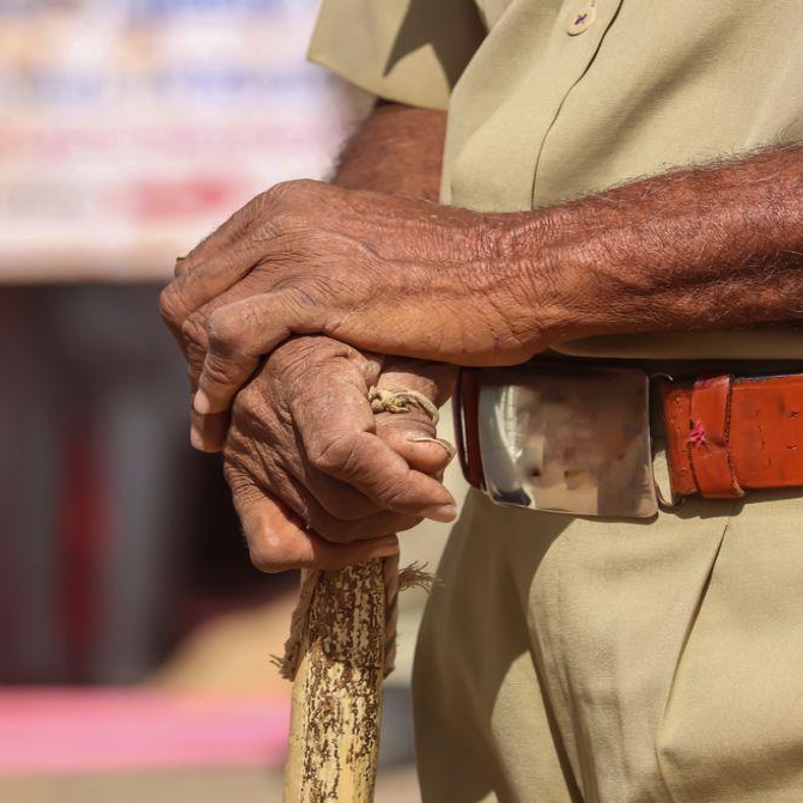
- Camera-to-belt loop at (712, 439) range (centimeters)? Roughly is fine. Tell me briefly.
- The belt loop at (712, 439) sits 84cm from the camera.
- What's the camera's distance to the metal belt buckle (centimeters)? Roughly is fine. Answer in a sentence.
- The camera sees the metal belt buckle at a depth of 87cm.
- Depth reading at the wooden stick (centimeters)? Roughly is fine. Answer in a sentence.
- Along the camera's viewing axis, the wooden stick is 86cm out.
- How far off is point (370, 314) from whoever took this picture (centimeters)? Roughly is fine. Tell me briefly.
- In this image, the depth of point (370, 314) is roughly 82cm.
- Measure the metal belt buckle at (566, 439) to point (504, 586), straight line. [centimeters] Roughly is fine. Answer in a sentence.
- The segment joining the metal belt buckle at (566, 439) and point (504, 586) has a length of 10cm.
